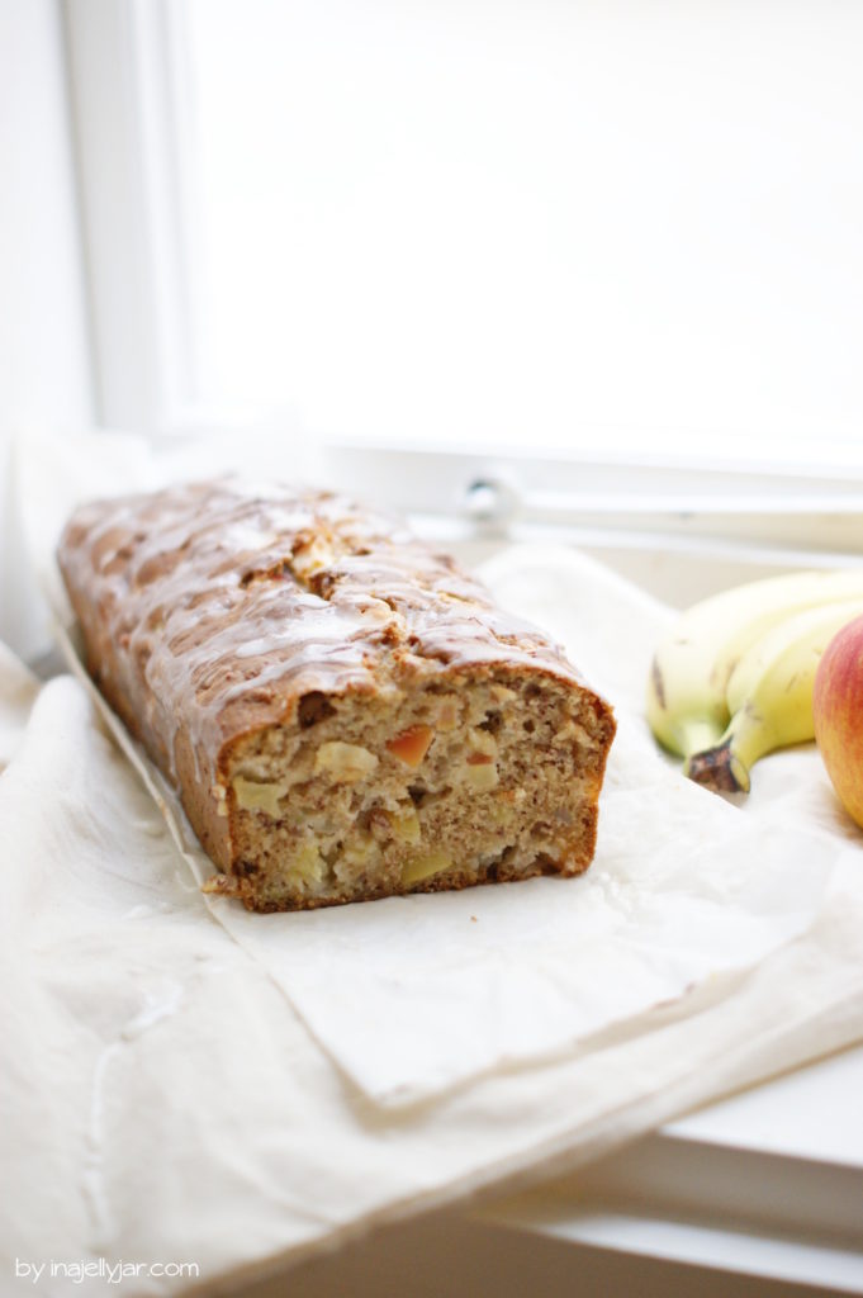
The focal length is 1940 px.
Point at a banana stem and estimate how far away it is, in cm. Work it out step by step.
Pixel: (733, 754)
Opposite edges: (703, 785), (763, 718)
Span in the image = sqrt((763 - 703)^2 + (785 - 718)^2) = 90 px
True span: about 2.7 cm
Depth = focal length * true span / span in the image = 1940 * 2.7 / 90 = 58.2 cm
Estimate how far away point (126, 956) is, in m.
0.51
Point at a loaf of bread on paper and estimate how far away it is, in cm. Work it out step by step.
Pixel: (335, 696)
Opposite edges: (62, 536), (592, 848)
Span in the image = sqrt((592 - 62)^2 + (848 - 536)^2) = 615 px
True span: about 17.3 cm
Depth = focal length * true span / span in the image = 1940 * 17.3 / 615 = 54.6 cm
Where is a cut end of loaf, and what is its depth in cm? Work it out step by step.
Pixel: (417, 790)
Opposite edges: (230, 828), (607, 747)
Span in the image = sqrt((607 - 230)^2 + (828 - 747)^2) = 386 px
True span: about 10.7 cm
Depth = focal length * true span / span in the image = 1940 * 10.7 / 386 = 53.8 cm
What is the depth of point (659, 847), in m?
0.55
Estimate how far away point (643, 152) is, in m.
0.73
